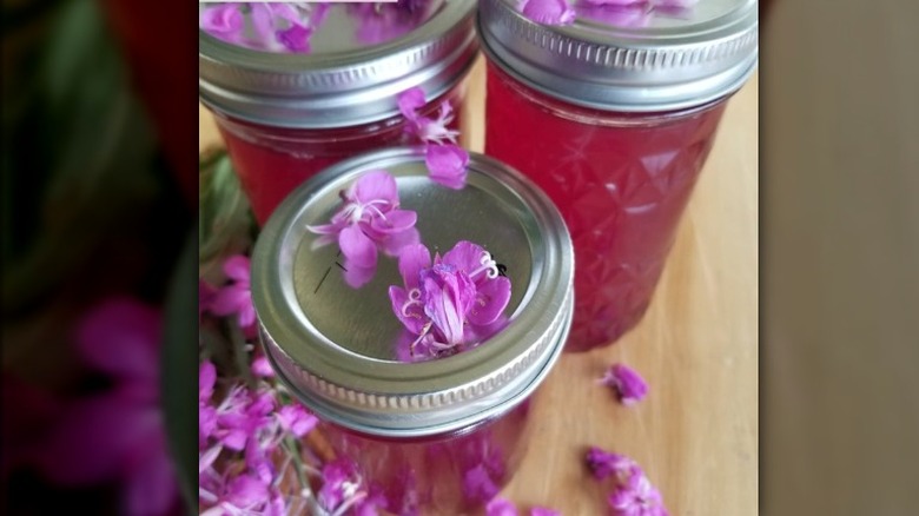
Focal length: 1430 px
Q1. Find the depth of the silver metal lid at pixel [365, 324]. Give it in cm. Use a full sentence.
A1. The depth of the silver metal lid at pixel [365, 324] is 32.1cm.

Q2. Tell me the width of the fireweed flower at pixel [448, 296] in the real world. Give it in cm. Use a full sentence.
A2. To fit around the fireweed flower at pixel [448, 296], the fingers should spread 2.5cm.

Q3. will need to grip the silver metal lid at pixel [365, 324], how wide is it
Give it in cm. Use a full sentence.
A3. The physical width of the silver metal lid at pixel [365, 324] comes out to 7.2cm.

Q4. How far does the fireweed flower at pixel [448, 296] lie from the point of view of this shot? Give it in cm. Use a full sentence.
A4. Measured from the camera, the fireweed flower at pixel [448, 296] is 31.7cm away.

